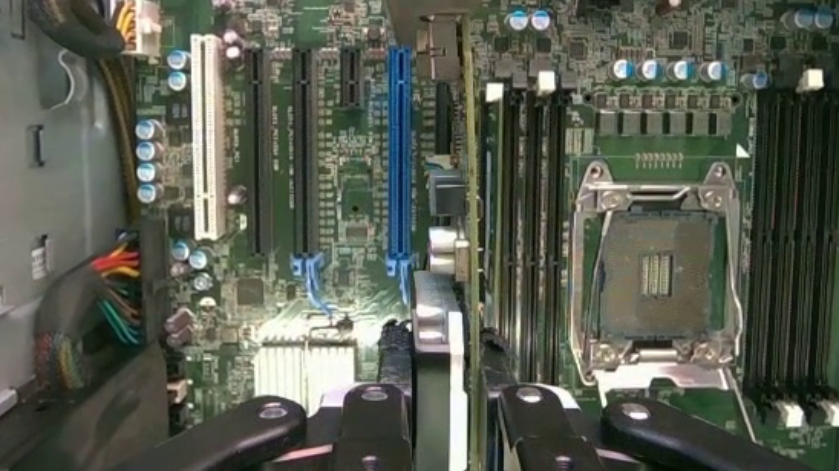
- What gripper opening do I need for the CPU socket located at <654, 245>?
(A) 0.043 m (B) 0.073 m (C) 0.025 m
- (B)
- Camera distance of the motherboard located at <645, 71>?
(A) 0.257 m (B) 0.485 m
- (A)
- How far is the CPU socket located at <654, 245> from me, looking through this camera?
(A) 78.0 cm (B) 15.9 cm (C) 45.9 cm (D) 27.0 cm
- (D)
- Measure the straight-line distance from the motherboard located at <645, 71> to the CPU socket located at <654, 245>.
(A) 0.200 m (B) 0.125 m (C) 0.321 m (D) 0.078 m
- (D)
